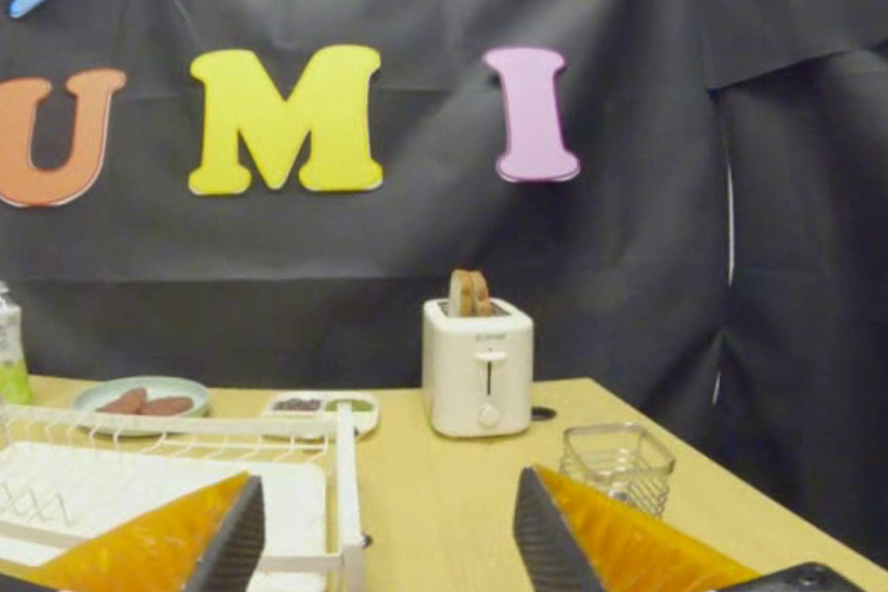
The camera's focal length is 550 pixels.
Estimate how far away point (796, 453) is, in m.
0.71
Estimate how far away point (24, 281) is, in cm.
84.0
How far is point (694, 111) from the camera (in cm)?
96.5
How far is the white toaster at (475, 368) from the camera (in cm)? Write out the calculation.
Actual size ≈ 12.9 cm
Edge pixels: (422, 368), (531, 368)
Apparent size = 531 - 422 = 109 px
Depth = focal length * actual size / apparent size = 550 * 12.9 / 109 = 65.1 cm
